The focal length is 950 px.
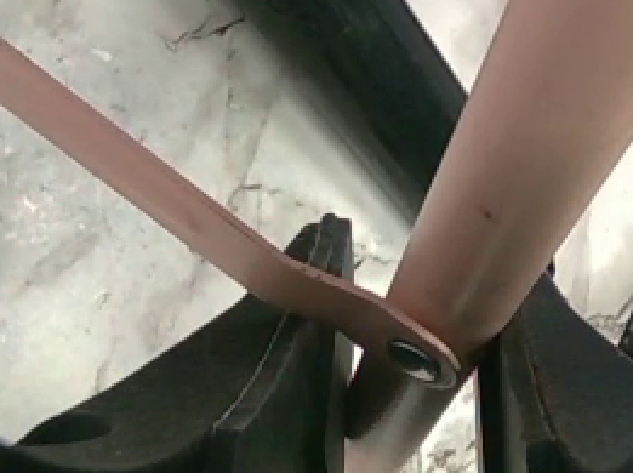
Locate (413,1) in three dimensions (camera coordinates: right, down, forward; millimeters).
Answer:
(28, -69, 272)

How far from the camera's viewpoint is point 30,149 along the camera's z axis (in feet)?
0.658

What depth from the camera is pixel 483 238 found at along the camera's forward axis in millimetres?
85

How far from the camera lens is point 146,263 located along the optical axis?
0.718 ft

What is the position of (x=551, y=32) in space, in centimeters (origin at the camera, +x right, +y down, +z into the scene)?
(1.5, -1.3, 5.9)

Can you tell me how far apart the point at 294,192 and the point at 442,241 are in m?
0.155

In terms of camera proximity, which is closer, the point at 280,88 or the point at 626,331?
the point at 280,88

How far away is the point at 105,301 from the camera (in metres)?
0.213

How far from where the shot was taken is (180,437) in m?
0.074

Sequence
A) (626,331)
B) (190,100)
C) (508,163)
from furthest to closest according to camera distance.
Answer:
(626,331)
(190,100)
(508,163)

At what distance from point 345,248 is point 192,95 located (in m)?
0.099

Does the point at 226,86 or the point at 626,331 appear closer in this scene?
the point at 226,86

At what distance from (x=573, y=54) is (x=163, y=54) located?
0.560 ft

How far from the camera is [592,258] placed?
1.097 ft

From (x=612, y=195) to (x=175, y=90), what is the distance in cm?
18.5

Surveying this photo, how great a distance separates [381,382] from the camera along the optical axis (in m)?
0.124

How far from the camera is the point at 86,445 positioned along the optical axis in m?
0.072

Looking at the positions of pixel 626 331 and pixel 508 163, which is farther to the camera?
pixel 626 331

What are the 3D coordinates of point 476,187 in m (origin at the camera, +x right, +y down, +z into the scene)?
(0.013, -0.004, 0.078)

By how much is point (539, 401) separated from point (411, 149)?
15.7 cm

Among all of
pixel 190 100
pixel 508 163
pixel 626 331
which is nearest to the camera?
pixel 508 163

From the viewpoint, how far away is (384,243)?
264mm

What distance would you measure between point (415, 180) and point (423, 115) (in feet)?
0.064
